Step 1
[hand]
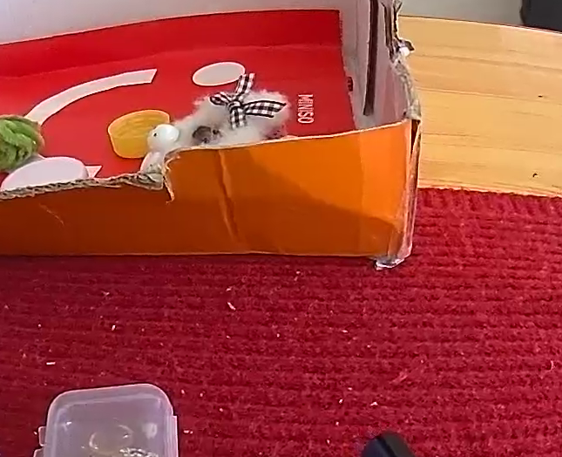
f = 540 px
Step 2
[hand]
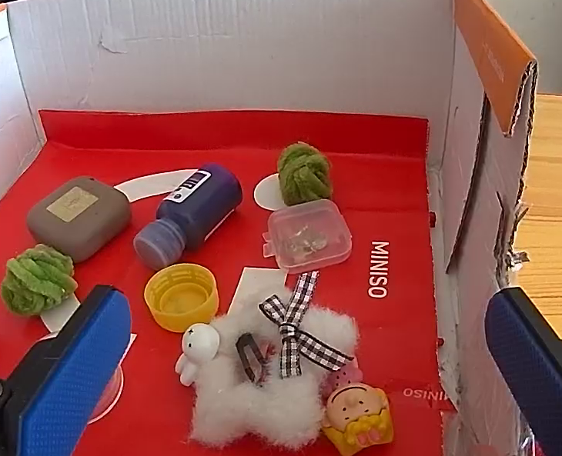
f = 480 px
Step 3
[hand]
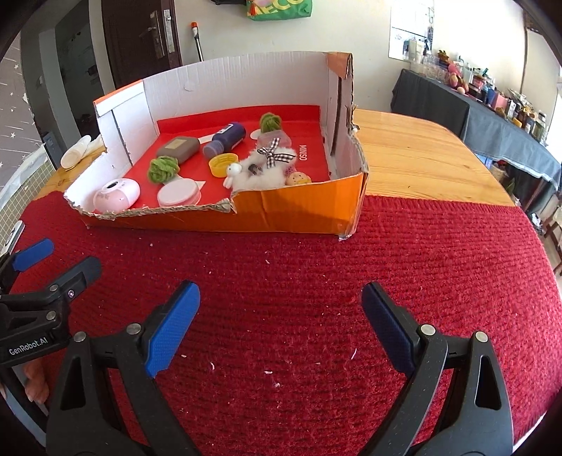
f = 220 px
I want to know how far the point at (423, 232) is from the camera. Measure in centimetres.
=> 14.8
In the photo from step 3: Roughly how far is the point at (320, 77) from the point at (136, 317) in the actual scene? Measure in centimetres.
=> 31.3
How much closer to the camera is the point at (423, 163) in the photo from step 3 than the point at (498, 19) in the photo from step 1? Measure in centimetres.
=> 106.9
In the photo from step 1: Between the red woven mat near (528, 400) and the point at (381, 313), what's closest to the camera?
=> red woven mat near (528, 400)
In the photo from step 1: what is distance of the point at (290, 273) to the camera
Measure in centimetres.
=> 18.4
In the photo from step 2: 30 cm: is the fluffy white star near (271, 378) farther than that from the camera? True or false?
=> false
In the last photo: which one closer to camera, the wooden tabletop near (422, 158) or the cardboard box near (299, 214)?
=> cardboard box
